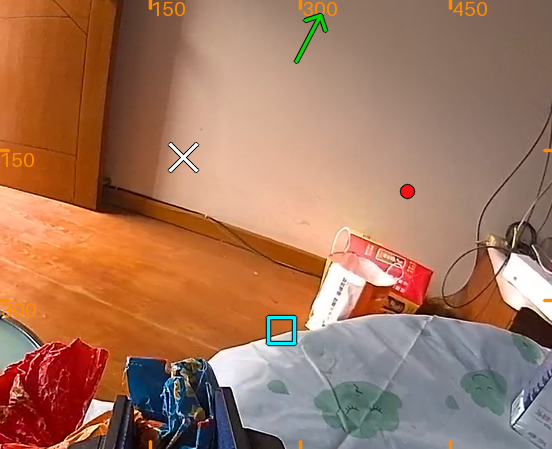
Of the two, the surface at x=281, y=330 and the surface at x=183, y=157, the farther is the surface at x=183, y=157.
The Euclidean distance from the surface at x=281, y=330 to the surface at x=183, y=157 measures 3 ft.
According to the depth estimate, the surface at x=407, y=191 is 5 ft from the camera.
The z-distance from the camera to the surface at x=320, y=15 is 5 ft.
